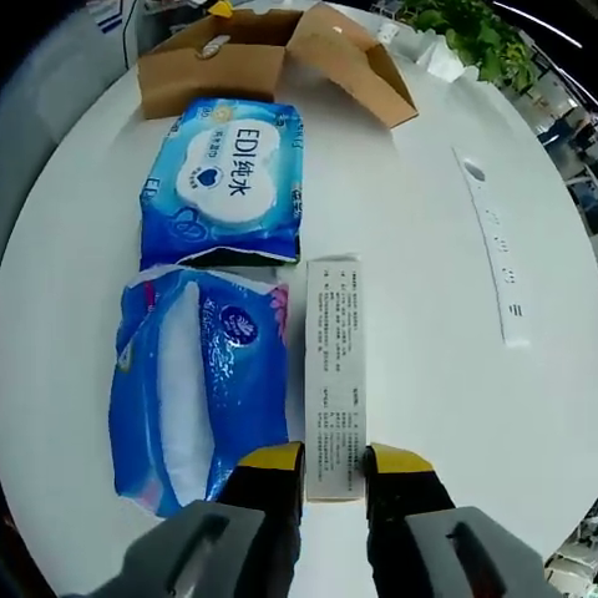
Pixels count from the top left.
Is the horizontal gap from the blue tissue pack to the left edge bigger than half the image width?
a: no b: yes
a
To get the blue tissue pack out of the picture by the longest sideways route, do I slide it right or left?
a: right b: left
a
